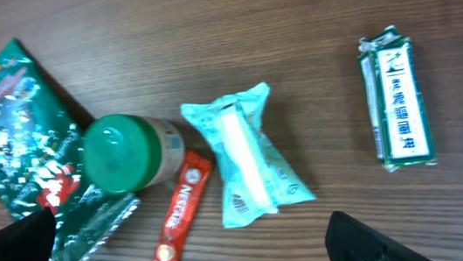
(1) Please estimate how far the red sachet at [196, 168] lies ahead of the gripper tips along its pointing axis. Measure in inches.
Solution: 6.5 in.
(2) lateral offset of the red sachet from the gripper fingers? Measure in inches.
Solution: Right by 0.2 in.
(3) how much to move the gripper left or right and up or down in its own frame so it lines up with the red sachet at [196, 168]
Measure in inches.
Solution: Right by 0.2 in; down by 3.5 in.
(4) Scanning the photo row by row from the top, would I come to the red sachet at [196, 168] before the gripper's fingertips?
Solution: Yes.
